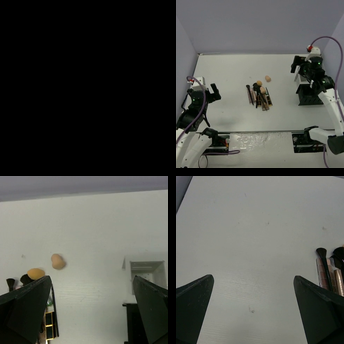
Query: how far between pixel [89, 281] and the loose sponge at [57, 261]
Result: approx. 12.2 centimetres
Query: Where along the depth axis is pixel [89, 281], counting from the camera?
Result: approx. 44.4 centimetres
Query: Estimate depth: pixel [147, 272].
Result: approx. 38.8 centimetres
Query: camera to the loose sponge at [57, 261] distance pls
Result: approx. 45.3 centimetres
